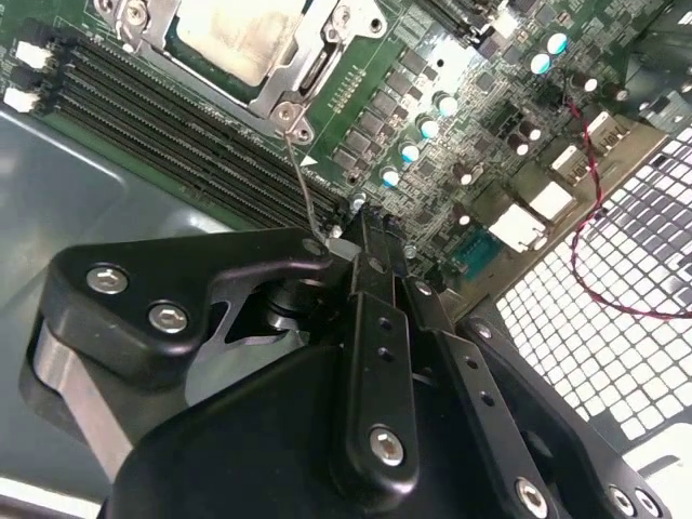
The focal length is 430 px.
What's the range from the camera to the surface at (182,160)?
204mm
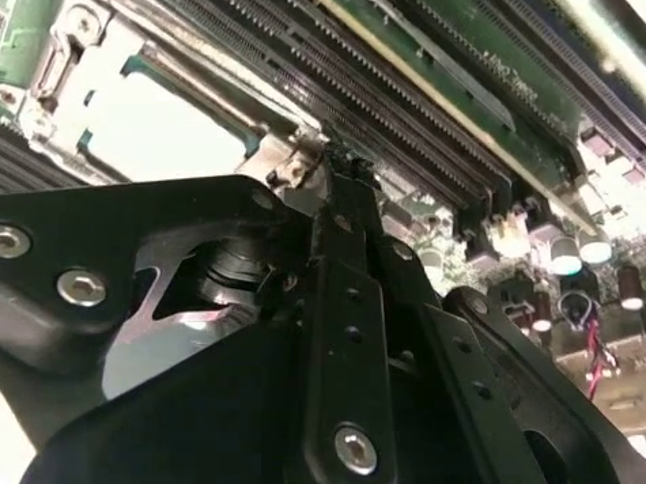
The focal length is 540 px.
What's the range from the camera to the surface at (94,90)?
147mm
